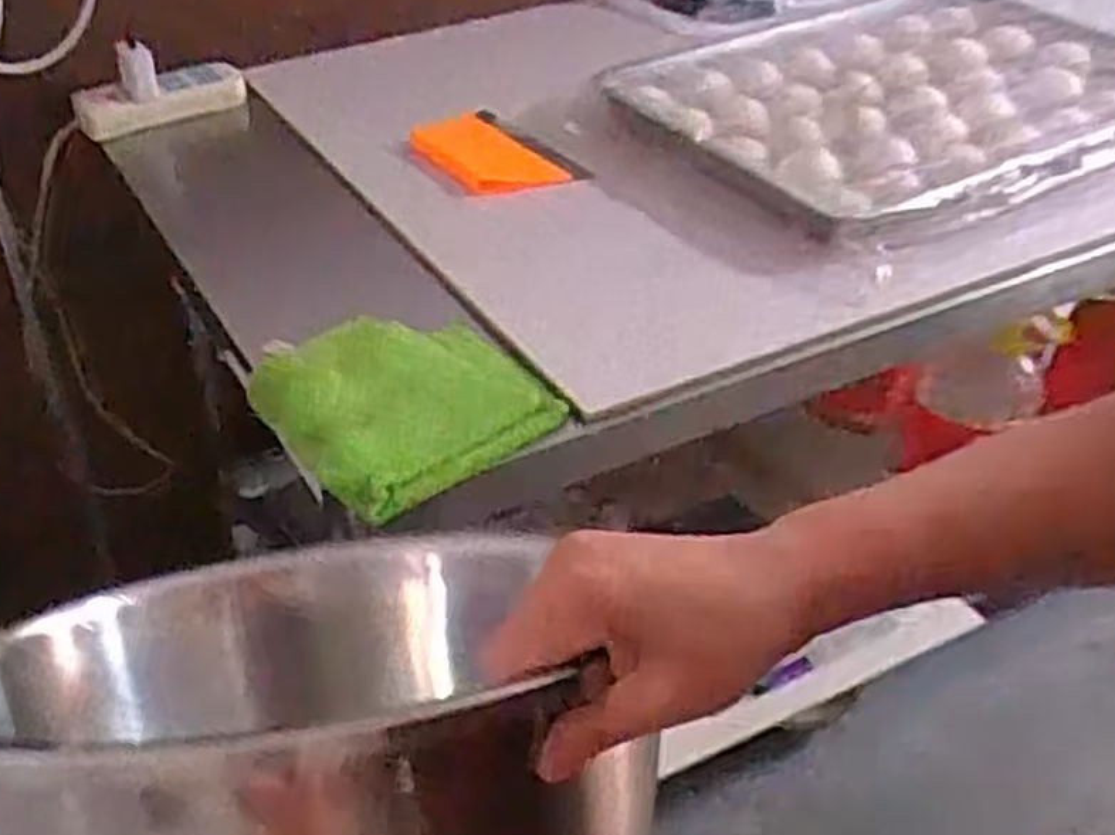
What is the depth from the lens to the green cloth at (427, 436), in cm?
89.5
